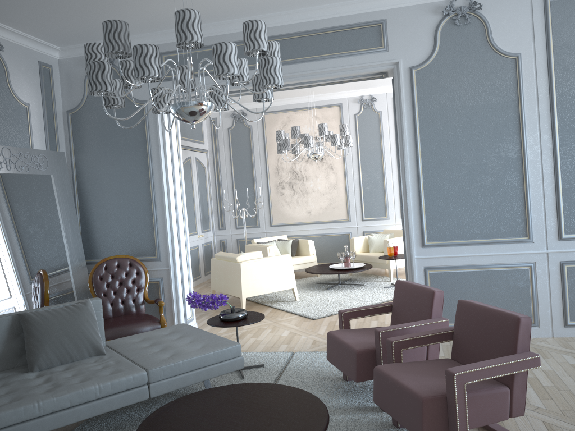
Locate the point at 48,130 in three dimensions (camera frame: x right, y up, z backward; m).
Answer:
(-2.12, 0.68, -4.40)

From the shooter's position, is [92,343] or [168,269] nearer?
[92,343]

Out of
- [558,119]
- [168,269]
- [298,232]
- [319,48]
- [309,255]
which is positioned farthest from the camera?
[298,232]

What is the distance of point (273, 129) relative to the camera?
7950 mm

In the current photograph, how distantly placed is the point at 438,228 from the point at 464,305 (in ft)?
4.75

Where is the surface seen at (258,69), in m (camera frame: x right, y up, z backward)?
(-0.25, 1.16, -4.22)

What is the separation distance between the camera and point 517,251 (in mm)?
3838

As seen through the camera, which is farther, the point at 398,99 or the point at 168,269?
the point at 168,269

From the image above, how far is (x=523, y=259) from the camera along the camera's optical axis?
12.6 ft

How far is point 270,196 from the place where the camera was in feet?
26.3

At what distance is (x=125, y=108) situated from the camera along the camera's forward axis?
4501mm

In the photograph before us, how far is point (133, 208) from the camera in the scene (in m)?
4.53

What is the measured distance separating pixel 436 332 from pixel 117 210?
3109 millimetres

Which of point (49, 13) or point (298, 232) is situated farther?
point (298, 232)

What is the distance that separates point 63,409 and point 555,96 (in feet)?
12.5

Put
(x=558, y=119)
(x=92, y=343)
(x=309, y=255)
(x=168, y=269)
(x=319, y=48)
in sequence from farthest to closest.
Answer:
(x=309, y=255)
(x=168, y=269)
(x=319, y=48)
(x=558, y=119)
(x=92, y=343)

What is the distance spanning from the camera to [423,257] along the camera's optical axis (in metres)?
3.99

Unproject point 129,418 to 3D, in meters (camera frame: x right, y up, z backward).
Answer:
(-0.92, -1.24, -2.92)

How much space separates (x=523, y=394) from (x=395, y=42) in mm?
2773

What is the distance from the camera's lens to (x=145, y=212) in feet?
14.8

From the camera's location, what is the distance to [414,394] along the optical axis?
7.02 feet

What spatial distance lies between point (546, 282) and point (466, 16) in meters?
2.13

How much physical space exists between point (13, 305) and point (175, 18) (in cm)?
267
